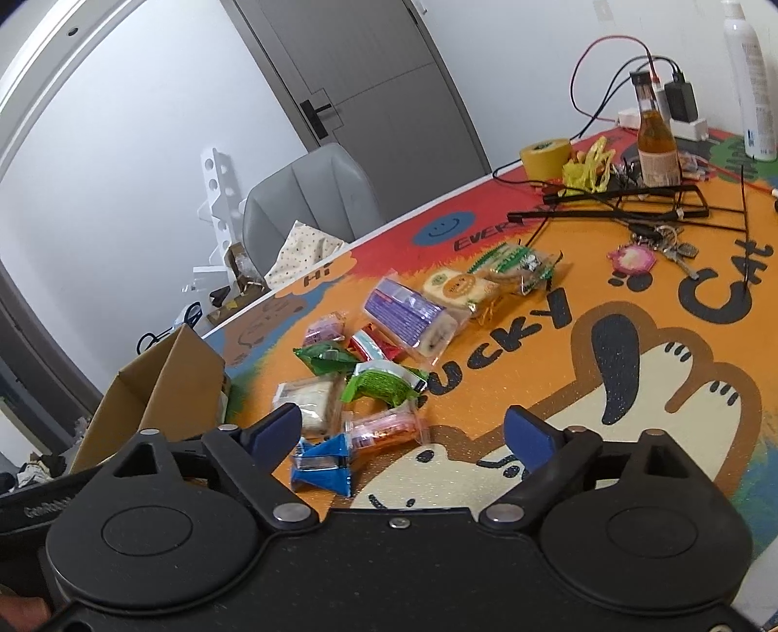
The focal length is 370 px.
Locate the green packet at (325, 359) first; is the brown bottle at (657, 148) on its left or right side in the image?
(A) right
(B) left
(A)
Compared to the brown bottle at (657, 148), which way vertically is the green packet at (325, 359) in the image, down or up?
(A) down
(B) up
(A)
